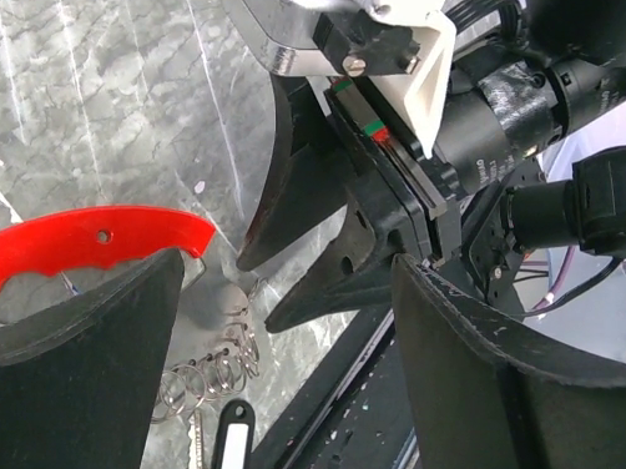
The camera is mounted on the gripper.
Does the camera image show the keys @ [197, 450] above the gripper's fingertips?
no
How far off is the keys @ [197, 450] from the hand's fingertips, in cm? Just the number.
15.2
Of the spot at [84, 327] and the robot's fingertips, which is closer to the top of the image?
the robot's fingertips
